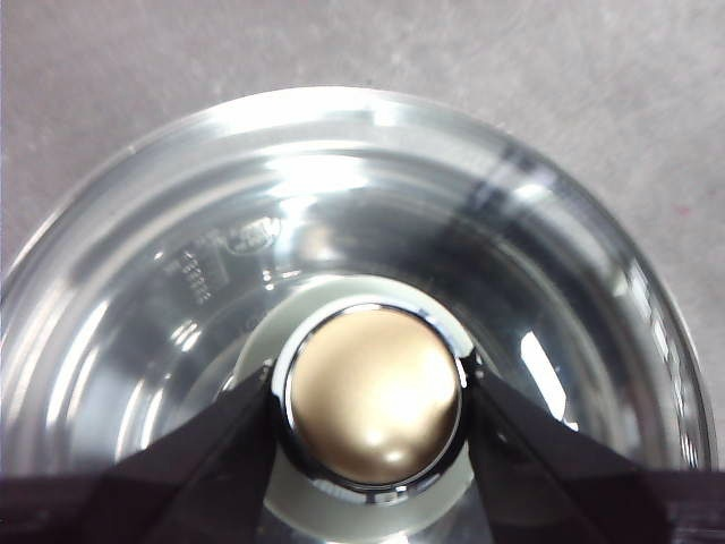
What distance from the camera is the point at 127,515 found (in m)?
0.066

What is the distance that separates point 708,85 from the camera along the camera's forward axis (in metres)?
0.486

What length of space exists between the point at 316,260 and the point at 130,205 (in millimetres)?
72

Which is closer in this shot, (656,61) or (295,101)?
(295,101)

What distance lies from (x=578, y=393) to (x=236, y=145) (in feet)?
0.532

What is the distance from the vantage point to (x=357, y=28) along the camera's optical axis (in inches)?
18.07

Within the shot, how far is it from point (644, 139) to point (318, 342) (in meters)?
0.435

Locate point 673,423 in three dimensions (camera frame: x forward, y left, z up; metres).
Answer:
(0.177, -0.104, -0.052)

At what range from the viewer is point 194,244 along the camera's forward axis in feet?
0.649

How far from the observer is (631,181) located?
42.5 cm

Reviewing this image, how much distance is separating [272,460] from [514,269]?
0.407 ft

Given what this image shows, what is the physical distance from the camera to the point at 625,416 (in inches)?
7.32

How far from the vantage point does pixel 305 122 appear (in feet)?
0.666

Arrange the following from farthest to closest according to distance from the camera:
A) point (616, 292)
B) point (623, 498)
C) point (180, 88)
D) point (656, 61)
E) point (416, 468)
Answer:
point (656, 61) → point (180, 88) → point (616, 292) → point (416, 468) → point (623, 498)

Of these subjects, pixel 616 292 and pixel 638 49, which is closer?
pixel 616 292

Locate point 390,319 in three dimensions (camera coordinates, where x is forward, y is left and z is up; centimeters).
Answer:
(11.6, -0.4, -1.0)

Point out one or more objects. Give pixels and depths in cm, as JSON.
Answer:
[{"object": "lid", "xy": [340, 226], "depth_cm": 21.2}]

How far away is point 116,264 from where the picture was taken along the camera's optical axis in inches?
7.32
